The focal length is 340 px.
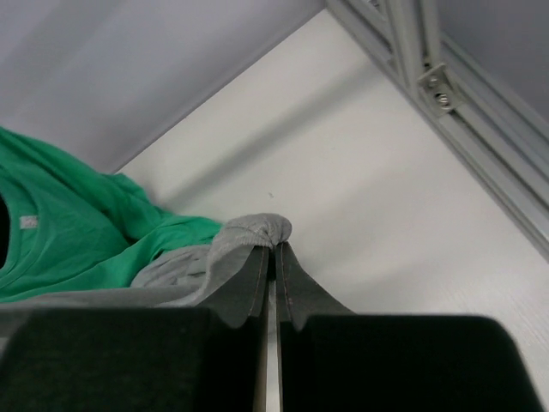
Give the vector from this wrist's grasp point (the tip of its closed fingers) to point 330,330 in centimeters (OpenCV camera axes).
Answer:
(0.7, -0.6, -11.6)

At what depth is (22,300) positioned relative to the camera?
1.141ft

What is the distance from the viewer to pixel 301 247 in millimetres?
471

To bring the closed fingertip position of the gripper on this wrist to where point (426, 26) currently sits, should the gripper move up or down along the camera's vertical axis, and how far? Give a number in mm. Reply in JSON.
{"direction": "up", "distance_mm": 200}

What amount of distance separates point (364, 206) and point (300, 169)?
0.121m

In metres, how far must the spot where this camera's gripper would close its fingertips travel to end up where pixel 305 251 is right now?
0.322

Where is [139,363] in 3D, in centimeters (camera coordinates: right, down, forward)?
(-1.3, 1.4, 3.1)

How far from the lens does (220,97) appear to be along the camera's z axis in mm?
673

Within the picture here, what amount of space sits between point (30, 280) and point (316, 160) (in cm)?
39.7

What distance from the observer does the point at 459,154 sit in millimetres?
392

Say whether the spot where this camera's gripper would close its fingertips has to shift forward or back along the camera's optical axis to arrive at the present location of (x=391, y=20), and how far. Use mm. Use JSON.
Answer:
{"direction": "forward", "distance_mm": 187}

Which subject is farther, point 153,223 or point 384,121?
point 153,223

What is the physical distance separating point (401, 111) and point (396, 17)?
0.159 metres

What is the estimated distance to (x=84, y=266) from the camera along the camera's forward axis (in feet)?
1.475

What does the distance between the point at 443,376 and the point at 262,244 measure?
11.0cm

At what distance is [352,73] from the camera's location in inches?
20.78

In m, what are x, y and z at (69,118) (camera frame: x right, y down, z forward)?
(-0.412, -0.184, 0.661)

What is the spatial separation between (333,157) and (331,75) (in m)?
0.154

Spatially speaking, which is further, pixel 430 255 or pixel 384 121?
pixel 384 121

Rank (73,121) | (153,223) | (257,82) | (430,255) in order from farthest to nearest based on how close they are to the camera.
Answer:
(73,121)
(257,82)
(153,223)
(430,255)

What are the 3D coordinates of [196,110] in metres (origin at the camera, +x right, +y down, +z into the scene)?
(-0.164, -0.209, 0.696)

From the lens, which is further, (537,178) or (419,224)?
(419,224)

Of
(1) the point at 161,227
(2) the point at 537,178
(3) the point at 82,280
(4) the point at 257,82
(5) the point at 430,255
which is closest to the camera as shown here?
(2) the point at 537,178

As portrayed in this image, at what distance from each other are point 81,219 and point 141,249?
0.315 ft

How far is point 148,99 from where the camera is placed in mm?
681

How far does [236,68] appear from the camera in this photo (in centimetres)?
67.8

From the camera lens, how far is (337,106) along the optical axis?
521mm
